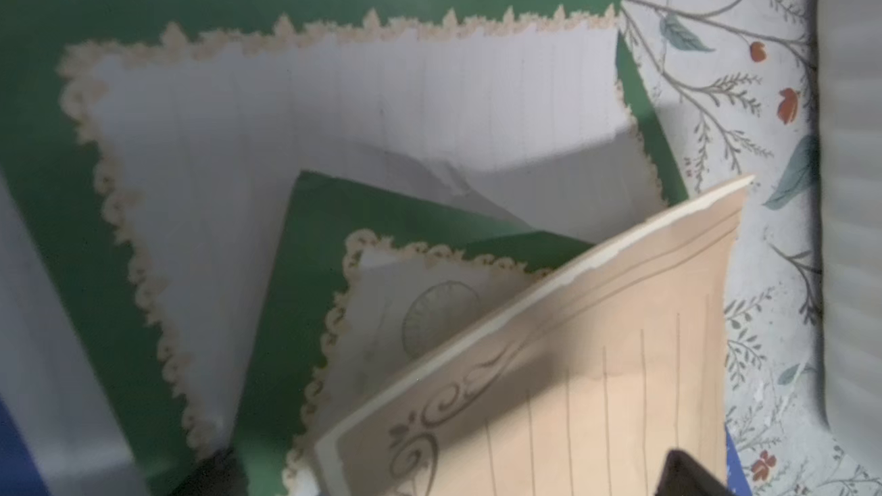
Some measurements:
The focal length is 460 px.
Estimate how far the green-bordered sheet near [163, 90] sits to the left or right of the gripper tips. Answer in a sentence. The lateral move that lines the hand up with the green-bordered sheet near [163, 90] is 0.046 metres to the left.
